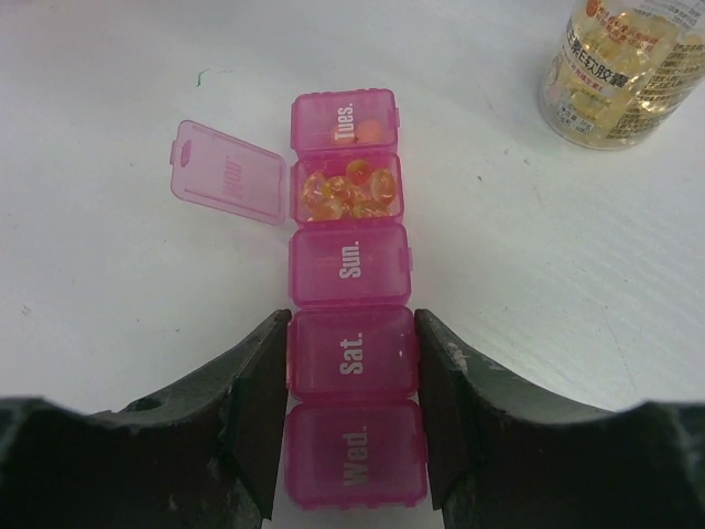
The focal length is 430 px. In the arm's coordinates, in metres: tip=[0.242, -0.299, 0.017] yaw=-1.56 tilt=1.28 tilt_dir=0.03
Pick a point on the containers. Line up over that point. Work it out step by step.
Containers: pixel (350, 265)
Where the gripper would land: (352, 319)
Gap right in the image ≈ 0.001 m
Gap up in the image ≈ 0.013 m
Image right, in the arm's axes = (cos(yaw), sin(yaw)) = (cos(-1.56), sin(-1.56)) = (0.011, -1.000)
Image up, in the arm's axes = (-sin(yaw), cos(yaw)) = (1.000, 0.011)
Move = gap right × image right + gap up × image up = 0.001 × (0.011, -1.000) + 0.013 × (1.000, 0.011) = (0.013, -0.001) m
New position = tip + move = (0.242, -0.299) + (0.013, -0.001) = (0.255, -0.300) m
Distance to move = √(0.013² + (-0.001)²) = 0.013 m
Lined up before the move (within 0.02 m)? 0.013 < 0.02, so yes
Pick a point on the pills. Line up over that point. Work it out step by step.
Pills: pixel (347, 190)
Where the gripper would land: (352, 319)
Gap right in the image ≈ -0.001 m
Gap up in the image ≈ 0.042 m
Image right, in the arm's axes = (cos(yaw), sin(yaw)) = (cos(-1.56), sin(-1.56)) = (0.011, -1.000)
Image up, in the arm's axes = (-sin(yaw), cos(yaw)) = (1.000, 0.011)
Move = gap right × image right + gap up × image up = -0.001 × (0.011, -1.000) + 0.042 × (1.000, 0.011) = (0.042, 0.001) m
New position = tip + move = (0.242, -0.299) + (0.042, 0.001) = (0.284, -0.298) m
Distance to move = √(0.042² + 0.001²) = 0.042 m
Lined up before the move (within 0.02 m)? 0.042 ≥ 0.02, so no
